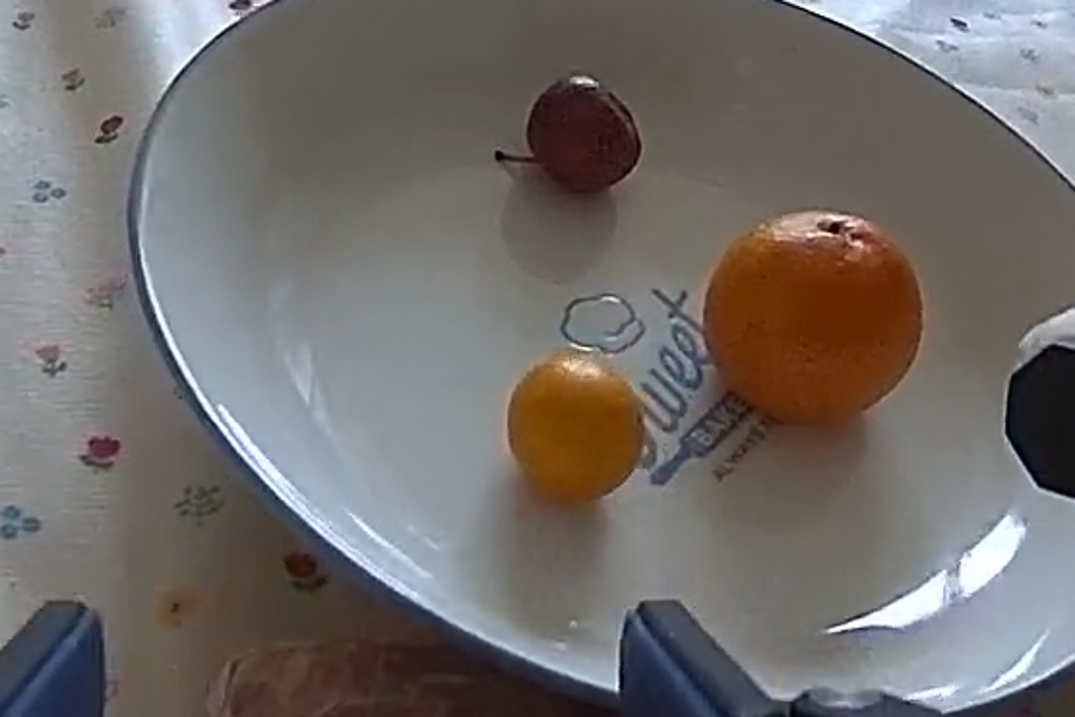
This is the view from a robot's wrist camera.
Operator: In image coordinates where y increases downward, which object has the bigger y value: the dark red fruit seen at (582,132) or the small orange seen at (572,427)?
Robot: the small orange
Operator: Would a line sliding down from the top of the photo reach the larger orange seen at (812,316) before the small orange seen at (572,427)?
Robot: yes
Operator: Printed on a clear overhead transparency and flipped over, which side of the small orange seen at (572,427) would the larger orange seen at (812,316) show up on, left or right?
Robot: left
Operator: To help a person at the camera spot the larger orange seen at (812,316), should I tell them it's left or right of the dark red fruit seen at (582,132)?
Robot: right
